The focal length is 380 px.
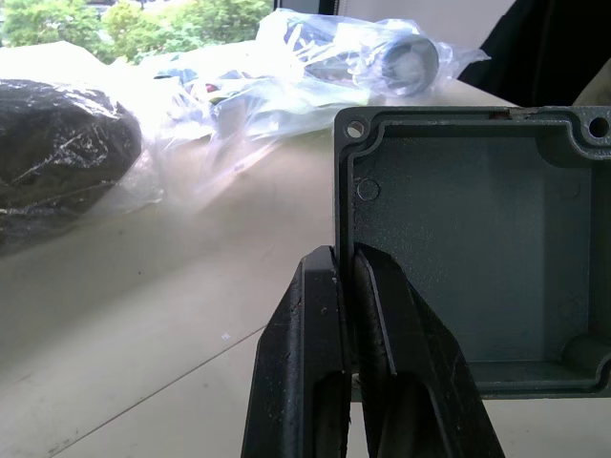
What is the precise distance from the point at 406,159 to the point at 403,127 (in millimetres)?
12

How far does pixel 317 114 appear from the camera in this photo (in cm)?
37.5

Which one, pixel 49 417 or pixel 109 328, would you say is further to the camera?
pixel 109 328

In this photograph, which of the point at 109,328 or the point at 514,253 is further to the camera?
the point at 109,328

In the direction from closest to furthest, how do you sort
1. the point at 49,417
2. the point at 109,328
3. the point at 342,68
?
the point at 49,417
the point at 109,328
the point at 342,68

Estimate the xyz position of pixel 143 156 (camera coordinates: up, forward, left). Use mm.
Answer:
(53, 273, 119)

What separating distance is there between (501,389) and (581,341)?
28 mm

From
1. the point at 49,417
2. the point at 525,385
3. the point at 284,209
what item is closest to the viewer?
the point at 525,385

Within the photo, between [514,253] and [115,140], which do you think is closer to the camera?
[514,253]

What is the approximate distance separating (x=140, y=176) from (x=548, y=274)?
0.852ft

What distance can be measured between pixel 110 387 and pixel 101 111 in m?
0.173

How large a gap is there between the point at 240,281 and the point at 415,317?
210mm

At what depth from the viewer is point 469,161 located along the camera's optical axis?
102 millimetres

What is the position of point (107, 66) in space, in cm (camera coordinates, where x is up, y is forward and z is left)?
(13.4, 30.9, 16.5)

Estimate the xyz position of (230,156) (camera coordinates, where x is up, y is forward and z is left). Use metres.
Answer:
(0.060, 0.317, 0.064)

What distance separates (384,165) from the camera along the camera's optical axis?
4.02 inches

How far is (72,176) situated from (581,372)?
10.70 inches

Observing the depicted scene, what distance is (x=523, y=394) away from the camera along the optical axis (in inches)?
3.69

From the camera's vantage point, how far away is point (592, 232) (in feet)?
0.337

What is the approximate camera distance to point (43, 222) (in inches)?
9.19

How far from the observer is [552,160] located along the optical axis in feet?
0.331

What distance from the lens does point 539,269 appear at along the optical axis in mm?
103

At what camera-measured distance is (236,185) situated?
1.135 feet
